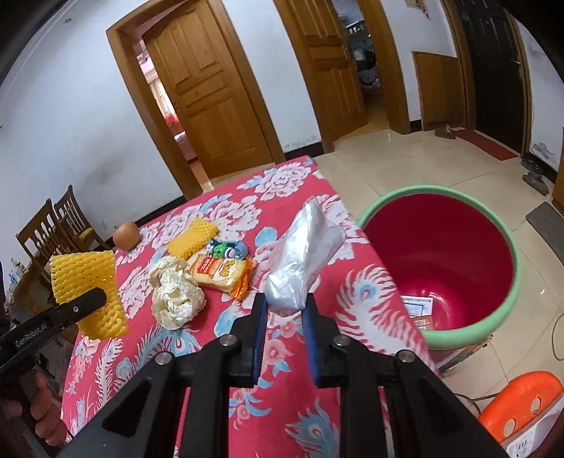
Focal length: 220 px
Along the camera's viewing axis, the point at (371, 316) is 0.17 metres out.
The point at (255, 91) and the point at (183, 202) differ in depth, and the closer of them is the point at (255, 91).
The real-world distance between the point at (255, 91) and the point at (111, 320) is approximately 1.78 metres.
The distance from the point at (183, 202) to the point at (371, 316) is 2.05 metres.
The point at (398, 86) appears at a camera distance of 1.40 metres.
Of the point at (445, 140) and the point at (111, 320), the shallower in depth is the point at (111, 320).
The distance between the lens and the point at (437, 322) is 0.34 metres.
